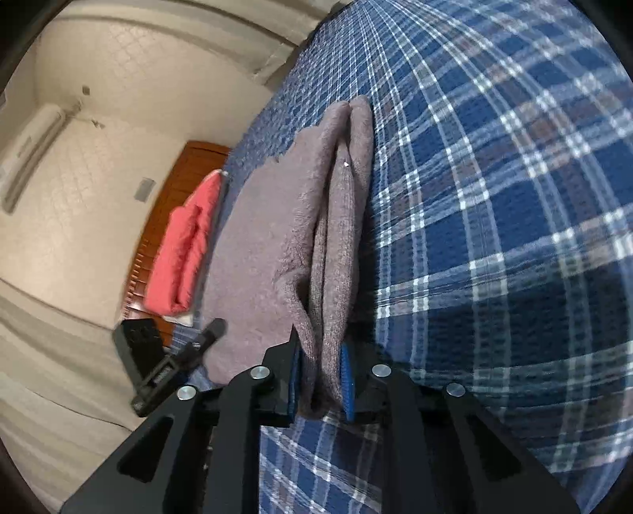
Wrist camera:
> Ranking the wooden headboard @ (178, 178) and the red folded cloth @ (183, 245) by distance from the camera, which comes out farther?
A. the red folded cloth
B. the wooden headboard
B. the wooden headboard
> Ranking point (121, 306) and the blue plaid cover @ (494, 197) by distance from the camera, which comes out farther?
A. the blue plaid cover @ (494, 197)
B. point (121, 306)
B. point (121, 306)
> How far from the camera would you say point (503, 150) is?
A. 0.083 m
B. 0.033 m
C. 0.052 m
A. 0.083 m
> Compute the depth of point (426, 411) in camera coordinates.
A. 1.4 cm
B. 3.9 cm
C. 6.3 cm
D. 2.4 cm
C. 6.3 cm
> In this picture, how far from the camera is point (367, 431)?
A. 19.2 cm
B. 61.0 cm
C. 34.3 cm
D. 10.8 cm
D. 10.8 cm
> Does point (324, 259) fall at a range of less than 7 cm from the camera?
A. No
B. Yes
A. No
